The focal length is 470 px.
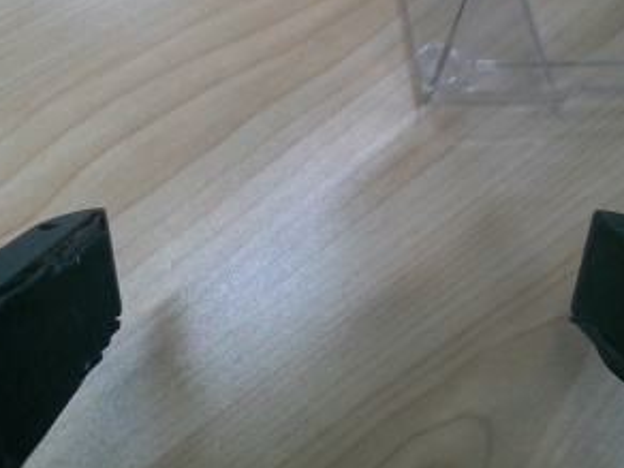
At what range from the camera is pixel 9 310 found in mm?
61

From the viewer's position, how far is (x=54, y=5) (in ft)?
0.502

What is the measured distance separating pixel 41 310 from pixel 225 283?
53 millimetres

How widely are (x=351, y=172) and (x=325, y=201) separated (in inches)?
0.47

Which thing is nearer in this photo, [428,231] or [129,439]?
[129,439]

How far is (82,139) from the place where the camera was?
13.2cm

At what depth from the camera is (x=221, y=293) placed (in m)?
0.116

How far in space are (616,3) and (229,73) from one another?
13.6cm

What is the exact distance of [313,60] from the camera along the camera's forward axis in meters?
0.145

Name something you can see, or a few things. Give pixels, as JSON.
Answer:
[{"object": "clear box", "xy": [546, 71]}]

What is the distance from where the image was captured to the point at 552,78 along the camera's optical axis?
0.145 meters

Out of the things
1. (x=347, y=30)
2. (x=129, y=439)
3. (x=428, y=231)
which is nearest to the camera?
(x=129, y=439)

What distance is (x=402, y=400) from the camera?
107mm

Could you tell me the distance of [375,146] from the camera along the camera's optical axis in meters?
0.133

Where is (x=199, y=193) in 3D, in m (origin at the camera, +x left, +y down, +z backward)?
(0.030, -0.011, -0.127)

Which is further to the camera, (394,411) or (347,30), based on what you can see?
(347,30)

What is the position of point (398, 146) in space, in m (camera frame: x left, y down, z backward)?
(-0.025, -0.025, -0.134)

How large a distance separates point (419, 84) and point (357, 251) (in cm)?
5.9
